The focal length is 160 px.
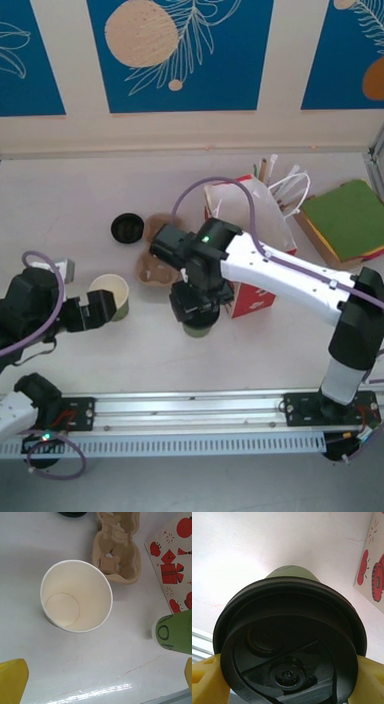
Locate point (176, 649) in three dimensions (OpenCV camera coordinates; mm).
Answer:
(136, 69, 258)

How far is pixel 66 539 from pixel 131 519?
15.0cm

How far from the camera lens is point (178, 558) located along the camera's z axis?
31.8cm

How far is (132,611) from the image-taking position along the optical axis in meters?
0.340

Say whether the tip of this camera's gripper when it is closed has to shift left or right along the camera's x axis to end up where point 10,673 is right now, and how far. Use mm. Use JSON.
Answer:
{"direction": "left", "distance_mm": 49}

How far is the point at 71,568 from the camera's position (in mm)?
203

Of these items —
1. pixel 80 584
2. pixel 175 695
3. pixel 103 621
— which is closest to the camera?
pixel 103 621

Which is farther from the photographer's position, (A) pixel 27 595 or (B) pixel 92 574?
(A) pixel 27 595

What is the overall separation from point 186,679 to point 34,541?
0.999ft

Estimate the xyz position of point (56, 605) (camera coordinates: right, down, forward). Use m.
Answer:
(-0.067, -0.004, 0.275)

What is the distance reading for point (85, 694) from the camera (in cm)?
27.3

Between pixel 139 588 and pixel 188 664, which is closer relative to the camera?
pixel 188 664

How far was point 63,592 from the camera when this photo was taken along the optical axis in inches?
11.15

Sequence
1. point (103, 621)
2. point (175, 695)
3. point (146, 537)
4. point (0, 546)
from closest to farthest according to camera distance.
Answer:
point (103, 621) → point (0, 546) → point (175, 695) → point (146, 537)

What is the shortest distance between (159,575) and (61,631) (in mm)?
268

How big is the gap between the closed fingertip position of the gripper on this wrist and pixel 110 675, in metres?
0.225

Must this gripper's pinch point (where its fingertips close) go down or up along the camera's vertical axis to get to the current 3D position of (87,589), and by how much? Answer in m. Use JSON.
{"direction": "up", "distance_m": 0.063}

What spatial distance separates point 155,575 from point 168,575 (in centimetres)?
3.9

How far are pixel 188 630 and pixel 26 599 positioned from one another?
0.259 m

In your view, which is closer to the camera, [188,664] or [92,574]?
[188,664]

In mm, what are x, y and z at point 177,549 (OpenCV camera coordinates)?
(168, -120, 315)

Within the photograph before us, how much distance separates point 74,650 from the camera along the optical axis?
280 millimetres

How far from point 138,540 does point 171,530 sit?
86 mm

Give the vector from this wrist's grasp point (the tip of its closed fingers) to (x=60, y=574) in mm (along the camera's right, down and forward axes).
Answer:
(-52, -79, 113)

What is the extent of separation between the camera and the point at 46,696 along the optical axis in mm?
251

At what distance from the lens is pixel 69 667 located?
0.272 metres

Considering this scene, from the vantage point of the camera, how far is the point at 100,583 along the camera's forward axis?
0.211 m
